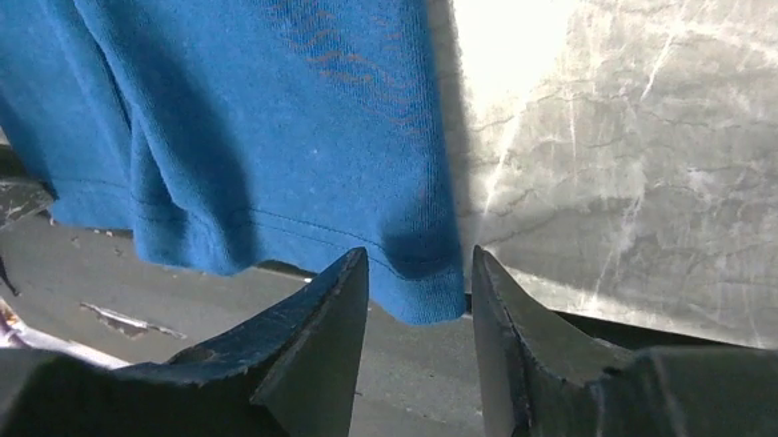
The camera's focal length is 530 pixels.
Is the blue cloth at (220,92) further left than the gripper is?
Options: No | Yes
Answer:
Yes
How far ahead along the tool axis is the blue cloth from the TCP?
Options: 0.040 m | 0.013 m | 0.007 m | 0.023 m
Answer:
0.040 m
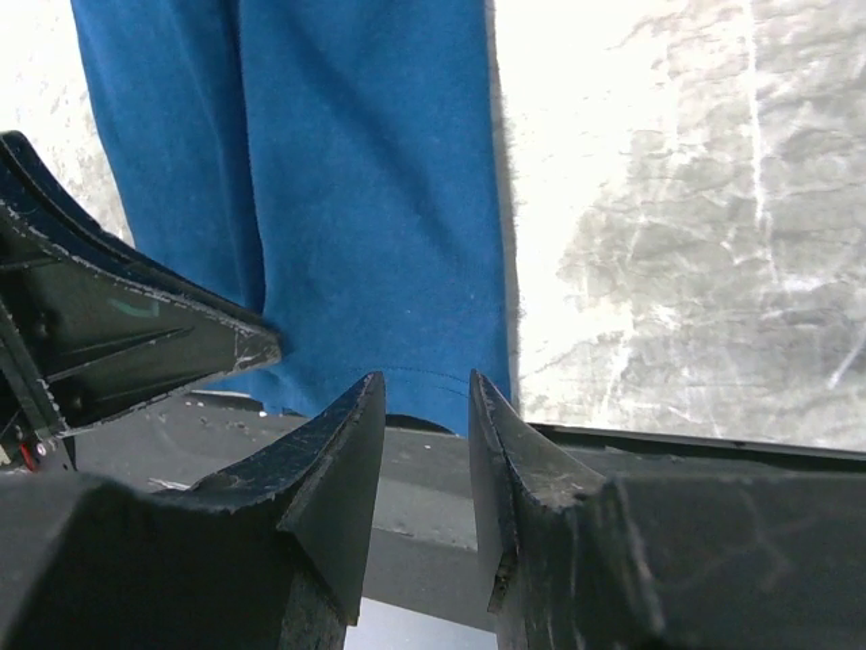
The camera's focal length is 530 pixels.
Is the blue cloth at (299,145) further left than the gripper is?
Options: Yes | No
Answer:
Yes
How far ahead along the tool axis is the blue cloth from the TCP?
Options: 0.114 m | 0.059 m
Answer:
0.114 m
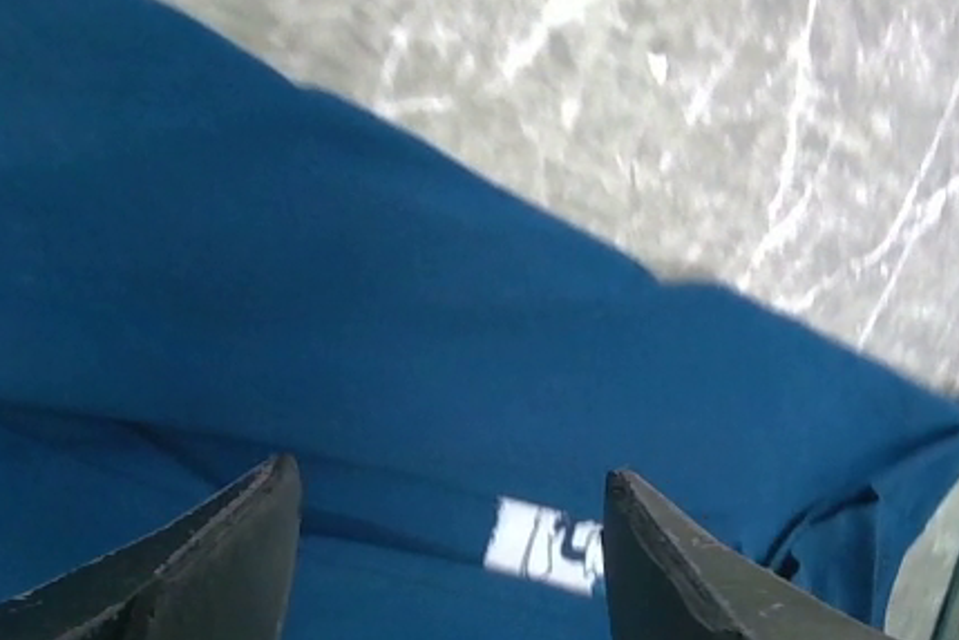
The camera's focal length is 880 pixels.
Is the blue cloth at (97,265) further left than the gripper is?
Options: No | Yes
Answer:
Yes
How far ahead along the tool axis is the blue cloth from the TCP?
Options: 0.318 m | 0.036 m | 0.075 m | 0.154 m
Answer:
0.075 m
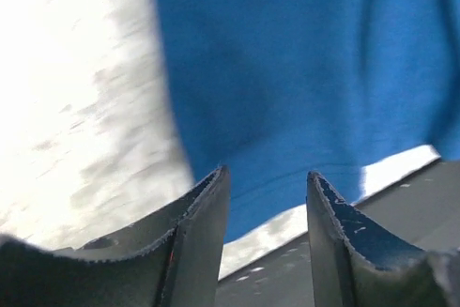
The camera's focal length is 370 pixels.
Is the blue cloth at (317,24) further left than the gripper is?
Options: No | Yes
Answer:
No
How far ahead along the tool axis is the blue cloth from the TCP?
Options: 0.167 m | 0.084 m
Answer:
0.084 m
